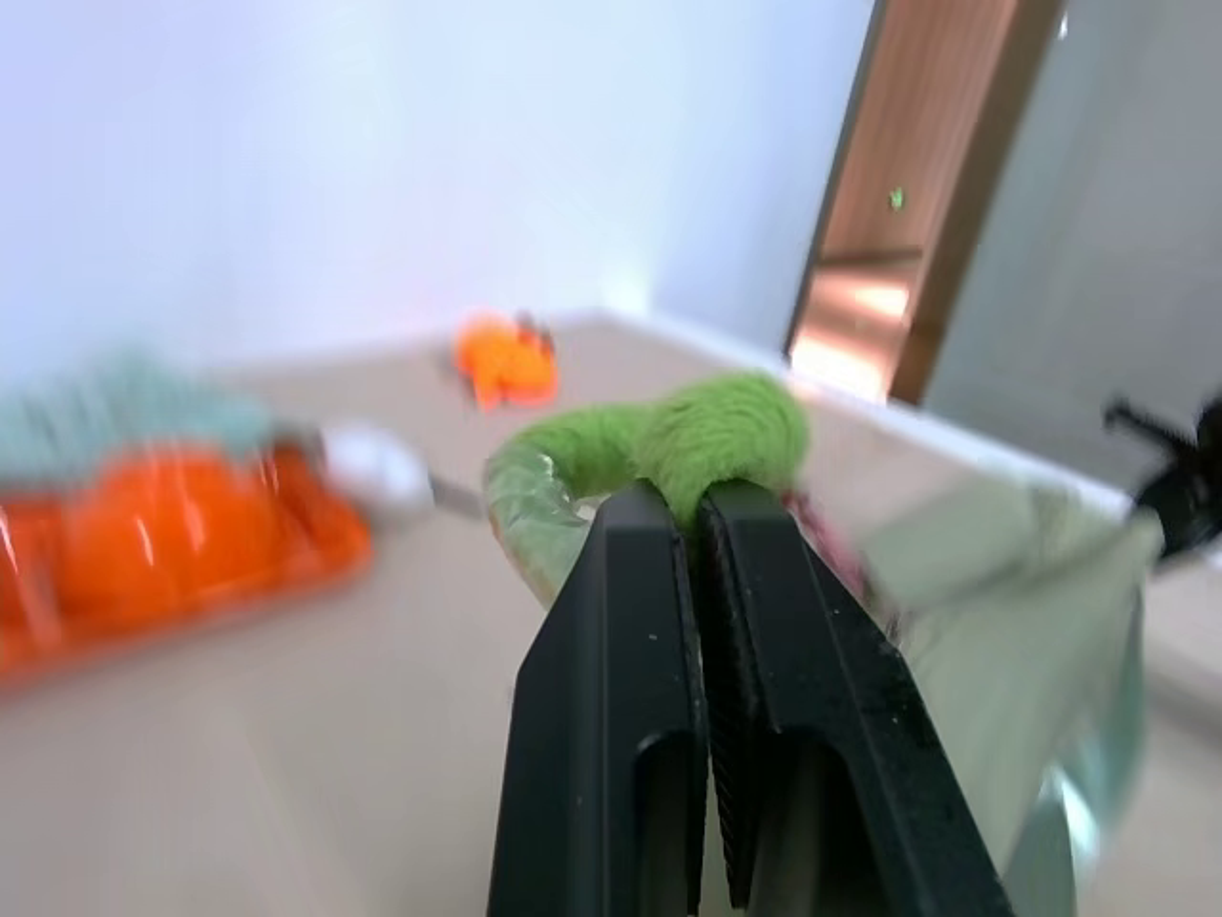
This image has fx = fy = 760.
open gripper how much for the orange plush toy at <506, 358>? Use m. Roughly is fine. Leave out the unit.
0.09
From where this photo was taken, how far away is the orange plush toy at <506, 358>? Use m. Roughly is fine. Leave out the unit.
0.65
